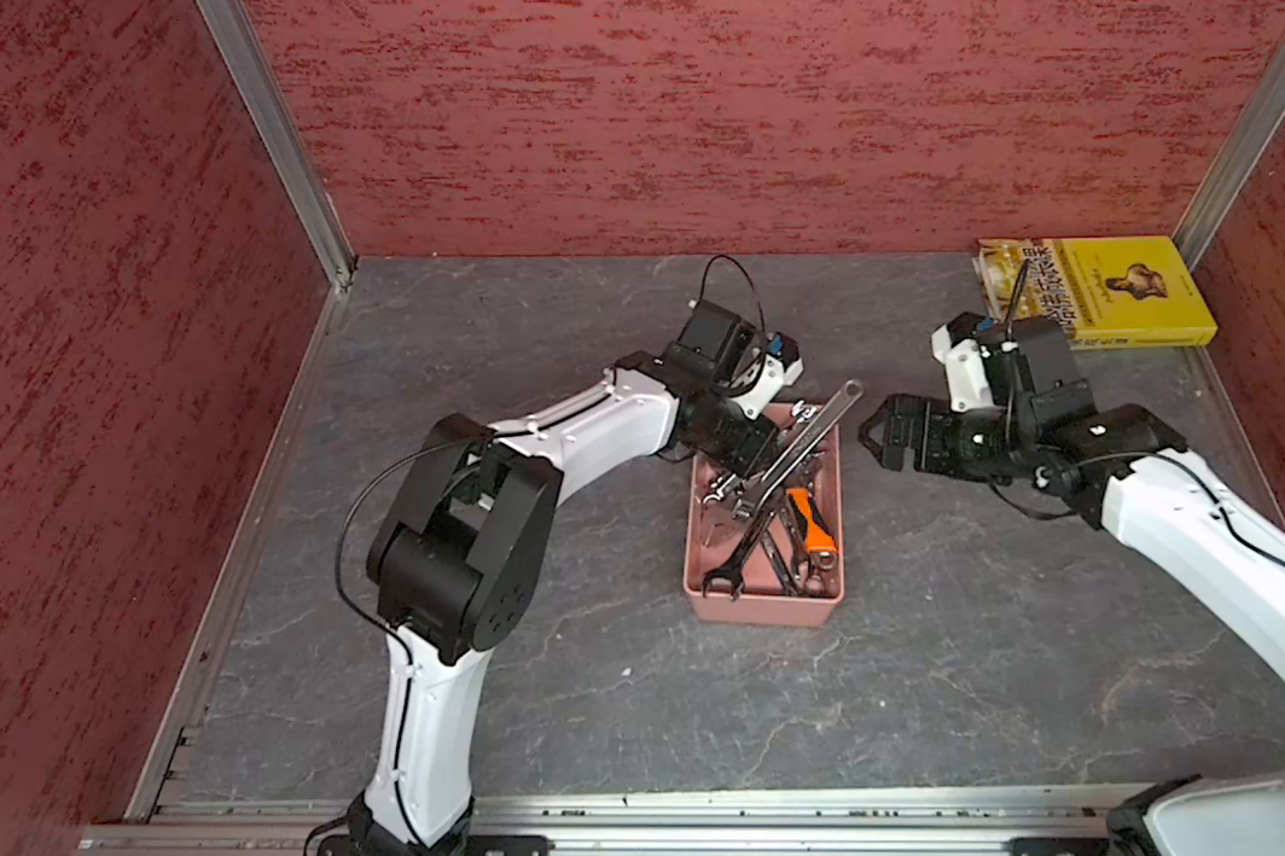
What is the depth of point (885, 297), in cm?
120.8
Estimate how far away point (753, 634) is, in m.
0.900
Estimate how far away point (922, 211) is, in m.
1.206
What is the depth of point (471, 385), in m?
1.105
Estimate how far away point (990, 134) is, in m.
1.108
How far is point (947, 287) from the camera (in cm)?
121.3
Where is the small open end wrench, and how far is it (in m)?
(617, 574), 0.946 m
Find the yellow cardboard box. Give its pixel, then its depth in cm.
(1117, 296), 115.8 cm
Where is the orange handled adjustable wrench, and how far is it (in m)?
(818, 535), 0.893 m
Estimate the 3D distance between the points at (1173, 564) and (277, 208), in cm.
107.2
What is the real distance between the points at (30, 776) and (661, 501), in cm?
59.6
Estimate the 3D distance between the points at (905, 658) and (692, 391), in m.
0.380
